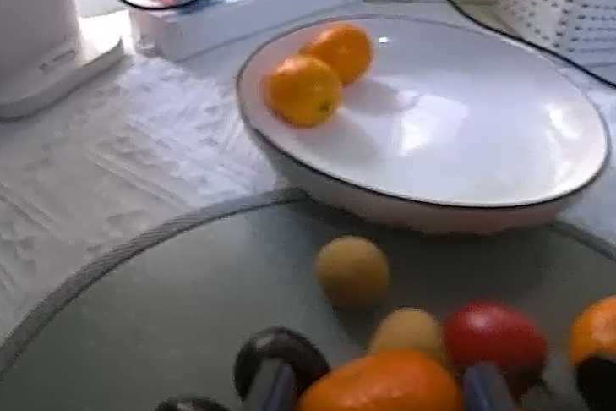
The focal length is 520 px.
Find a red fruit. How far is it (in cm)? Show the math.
Position in the image: (498, 335)
Edge pixels: (445, 320), (543, 365)
Apparent size = sqrt((543 - 445)**2 + (365 - 320)**2) = 108 px
True size ~ 3.4 cm
Distance = focal length * true size / apparent size = 520 * 3.4 / 108 = 16.4 cm
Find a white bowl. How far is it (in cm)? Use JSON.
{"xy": [461, 132], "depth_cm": 25.5}
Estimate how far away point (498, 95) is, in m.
0.279
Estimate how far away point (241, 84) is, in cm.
21.7
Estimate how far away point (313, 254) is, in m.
0.197
